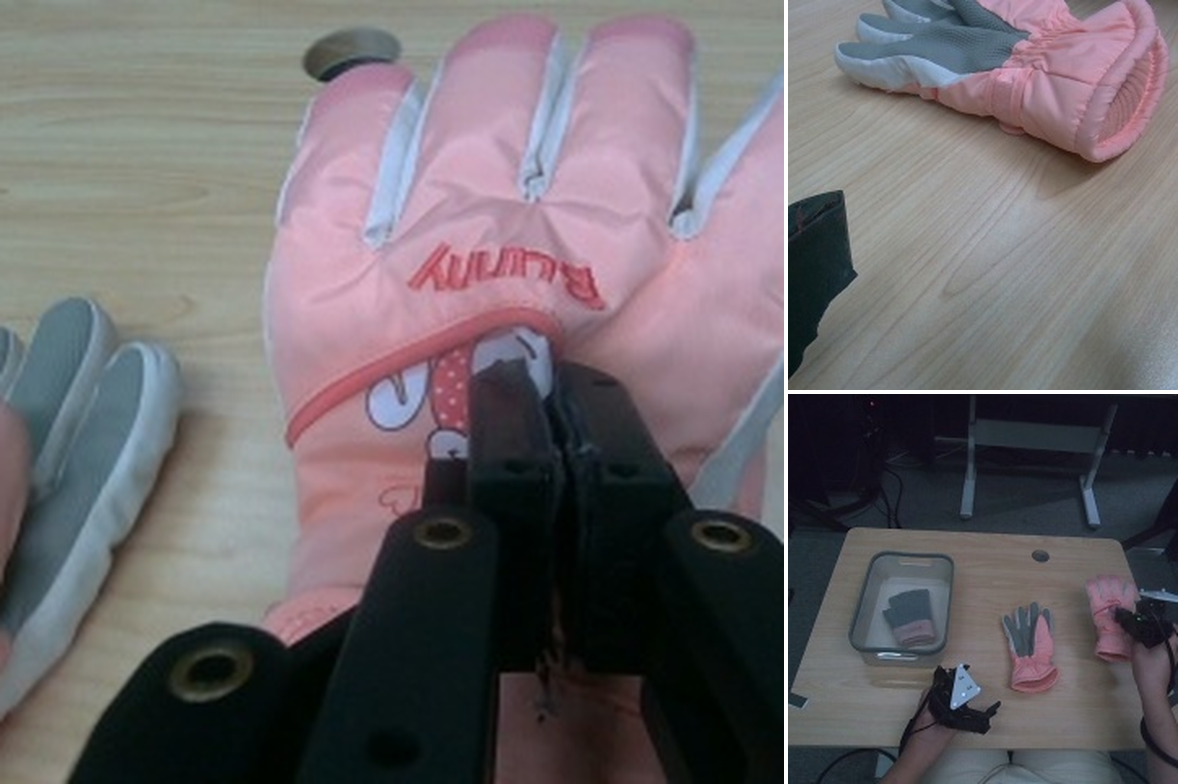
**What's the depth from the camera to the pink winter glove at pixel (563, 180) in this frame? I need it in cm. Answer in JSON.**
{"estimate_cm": 12.0}

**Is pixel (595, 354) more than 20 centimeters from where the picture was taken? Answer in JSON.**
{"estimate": false}

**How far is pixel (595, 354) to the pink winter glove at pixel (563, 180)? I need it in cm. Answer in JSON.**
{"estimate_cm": 3.1}

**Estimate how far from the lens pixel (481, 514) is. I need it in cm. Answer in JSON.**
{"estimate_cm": 7.7}

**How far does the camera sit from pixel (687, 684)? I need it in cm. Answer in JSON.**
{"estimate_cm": 6.6}

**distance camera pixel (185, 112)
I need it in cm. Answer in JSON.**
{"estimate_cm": 35.6}

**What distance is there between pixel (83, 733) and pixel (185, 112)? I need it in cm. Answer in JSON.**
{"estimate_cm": 27.7}

